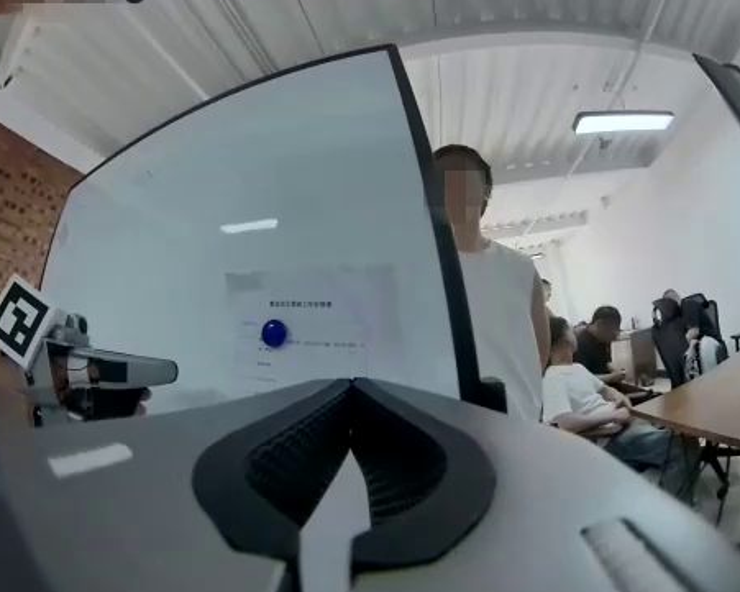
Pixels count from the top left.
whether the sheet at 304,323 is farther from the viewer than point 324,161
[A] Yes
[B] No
B
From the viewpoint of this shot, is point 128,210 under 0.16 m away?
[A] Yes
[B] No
B
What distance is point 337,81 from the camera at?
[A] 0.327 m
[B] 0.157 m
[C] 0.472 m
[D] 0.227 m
A
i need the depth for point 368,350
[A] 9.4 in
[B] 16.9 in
A
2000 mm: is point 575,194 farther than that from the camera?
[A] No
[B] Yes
B
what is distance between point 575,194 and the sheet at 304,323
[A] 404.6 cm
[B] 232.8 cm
A
